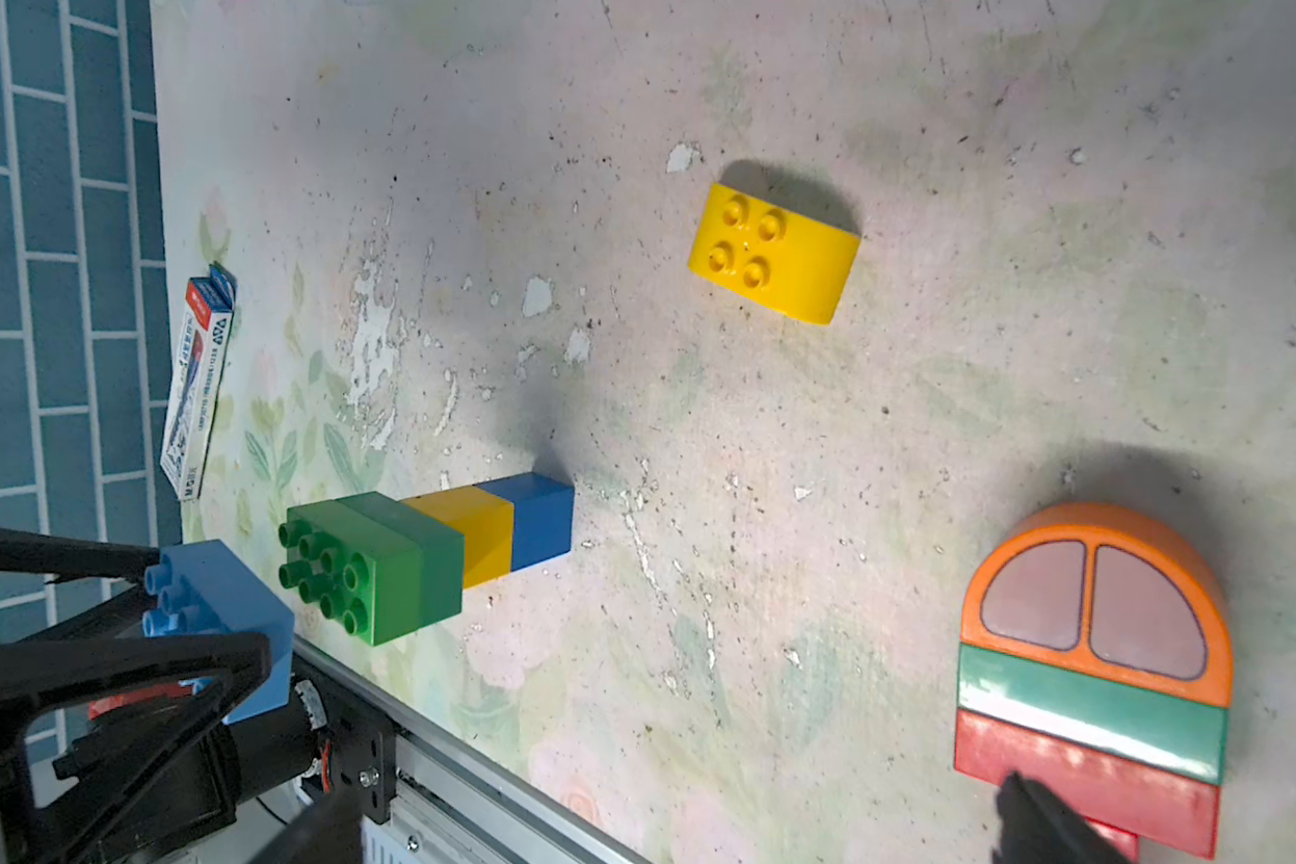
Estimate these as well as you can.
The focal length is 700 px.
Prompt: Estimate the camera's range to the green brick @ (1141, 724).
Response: 178 mm

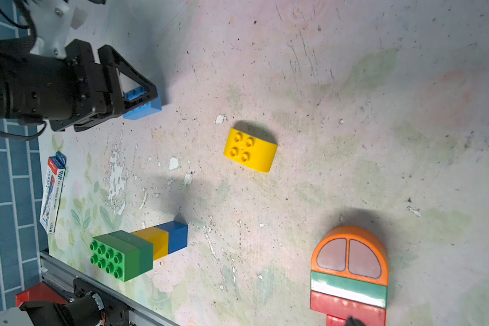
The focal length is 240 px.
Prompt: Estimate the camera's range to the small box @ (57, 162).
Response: 554 mm

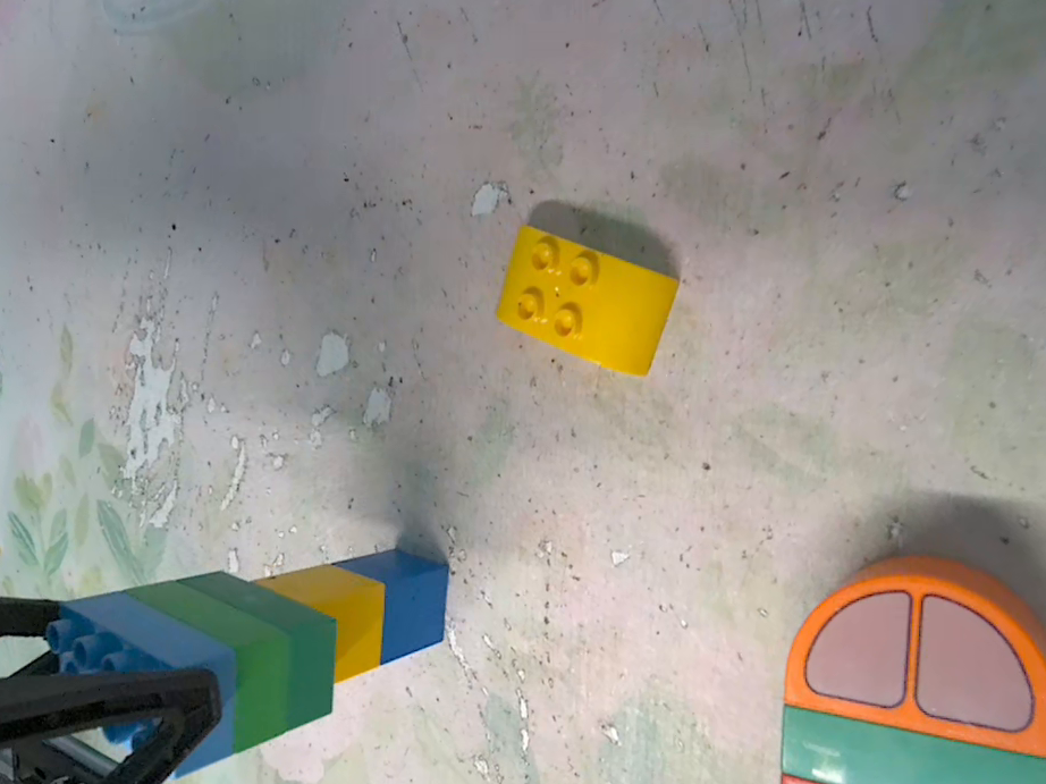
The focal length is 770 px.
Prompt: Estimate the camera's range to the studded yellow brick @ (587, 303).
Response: 251 mm

